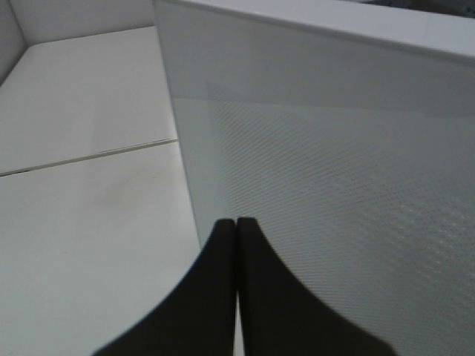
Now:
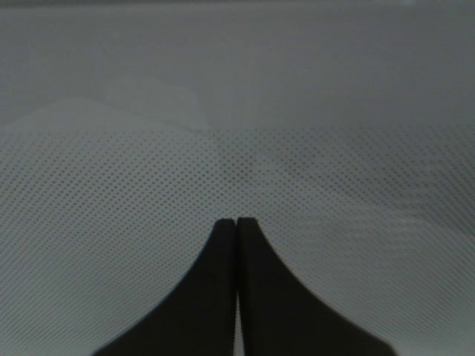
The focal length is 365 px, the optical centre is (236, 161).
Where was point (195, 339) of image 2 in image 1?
on the gripper
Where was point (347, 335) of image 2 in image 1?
on the gripper
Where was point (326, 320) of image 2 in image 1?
on the gripper
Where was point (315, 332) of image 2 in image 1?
on the gripper
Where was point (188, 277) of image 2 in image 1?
on the gripper
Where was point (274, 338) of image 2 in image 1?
on the gripper
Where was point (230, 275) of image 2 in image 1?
on the gripper
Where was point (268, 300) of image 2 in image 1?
on the gripper
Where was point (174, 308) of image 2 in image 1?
on the gripper
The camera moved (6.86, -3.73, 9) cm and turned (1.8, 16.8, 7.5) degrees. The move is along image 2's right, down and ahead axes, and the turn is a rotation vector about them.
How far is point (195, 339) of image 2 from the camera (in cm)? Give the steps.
In image 1: it moves with the camera, so can't triangulate
Depth ~ 6.0 cm
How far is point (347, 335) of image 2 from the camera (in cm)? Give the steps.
In image 1: it moves with the camera, so can't triangulate
Depth ~ 6.0 cm
